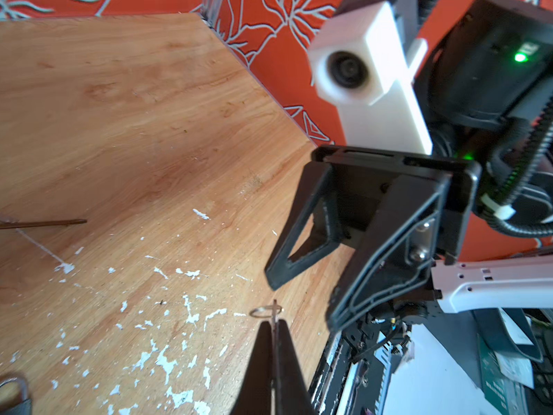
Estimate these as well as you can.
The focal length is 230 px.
From the lens, pixel (17,155) is about 287 millimetres away.
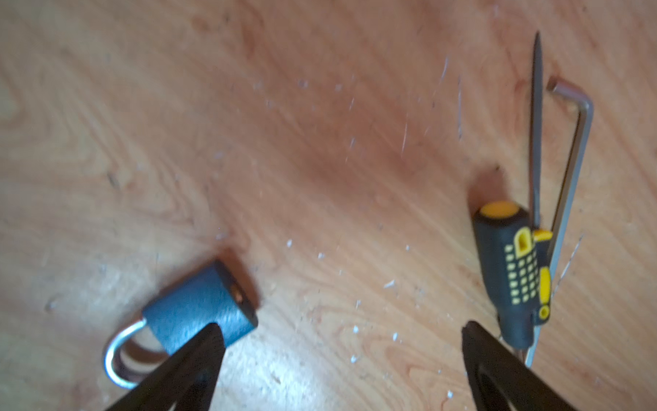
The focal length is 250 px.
From the lens, pixel (455,50) is about 134 millimetres away.
